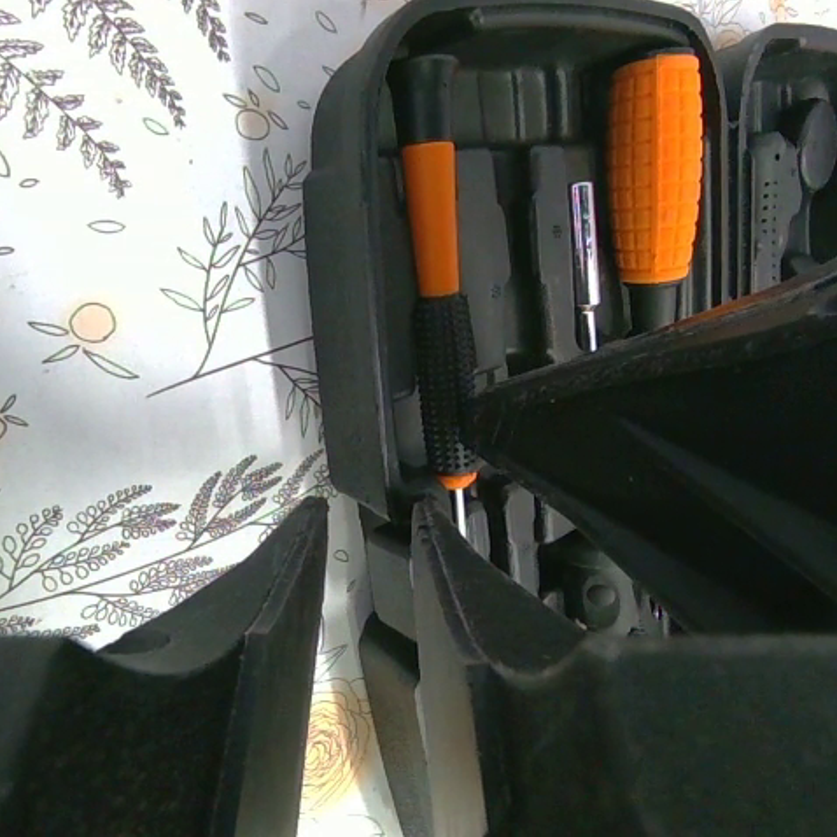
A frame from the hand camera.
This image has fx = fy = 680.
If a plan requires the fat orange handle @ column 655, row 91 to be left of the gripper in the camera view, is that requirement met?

no

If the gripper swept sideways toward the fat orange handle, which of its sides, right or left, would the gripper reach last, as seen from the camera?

right

